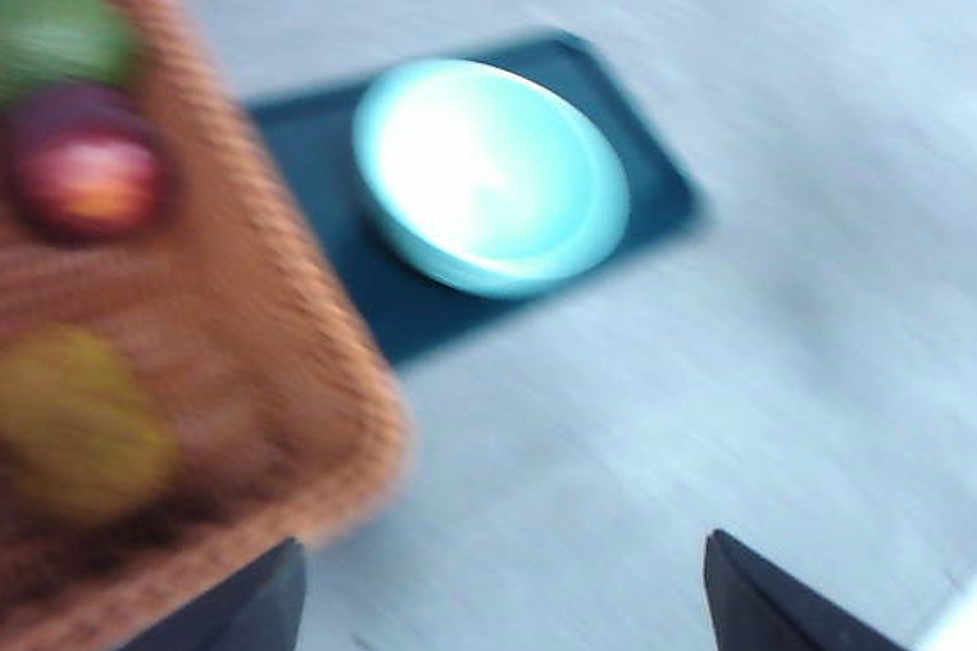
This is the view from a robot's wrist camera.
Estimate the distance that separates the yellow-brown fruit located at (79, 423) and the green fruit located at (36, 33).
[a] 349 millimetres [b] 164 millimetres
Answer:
b
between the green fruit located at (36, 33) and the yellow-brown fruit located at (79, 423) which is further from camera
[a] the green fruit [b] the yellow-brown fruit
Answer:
a
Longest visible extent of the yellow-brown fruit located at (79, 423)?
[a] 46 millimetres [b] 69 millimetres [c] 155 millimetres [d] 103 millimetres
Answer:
b
